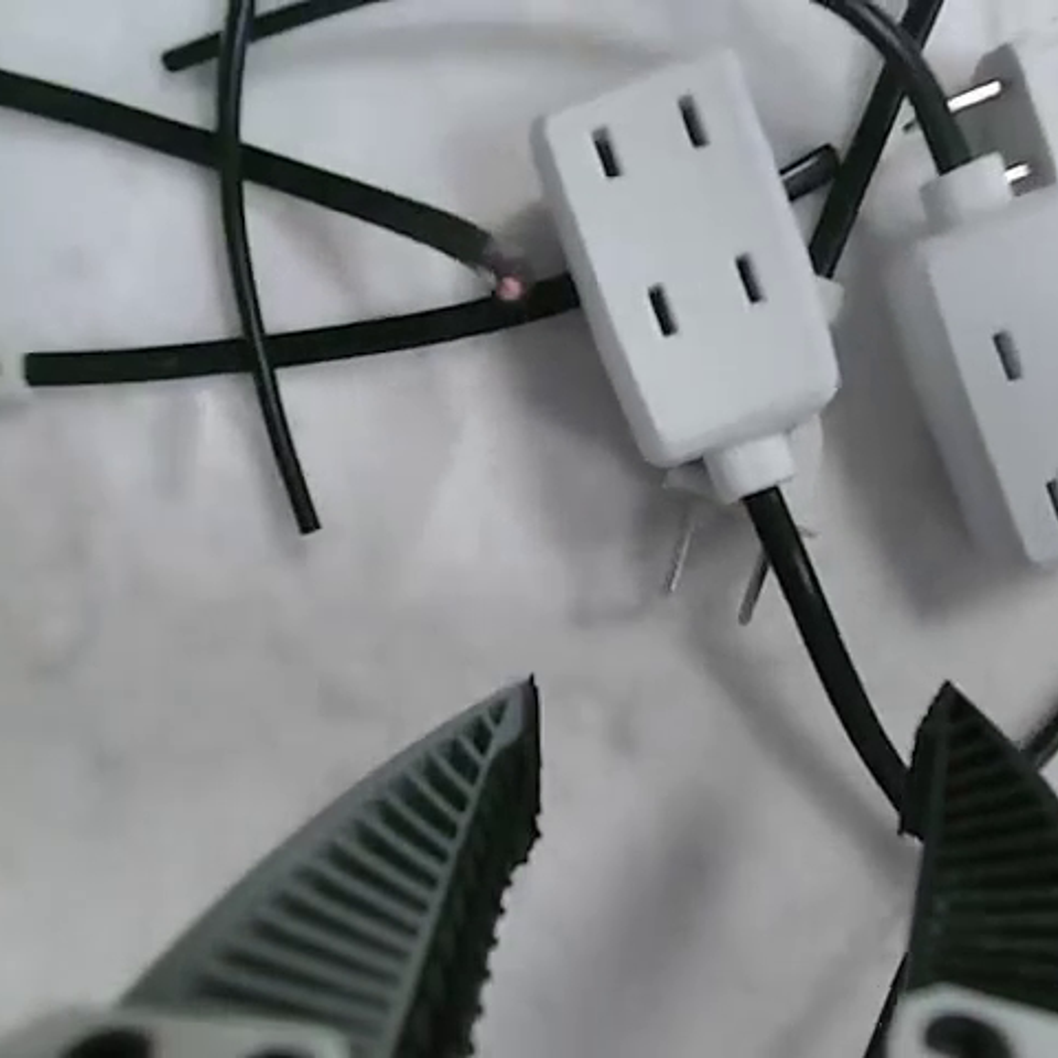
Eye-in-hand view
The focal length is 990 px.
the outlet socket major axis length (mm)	50
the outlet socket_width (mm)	30
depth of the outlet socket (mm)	131
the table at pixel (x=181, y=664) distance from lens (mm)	157
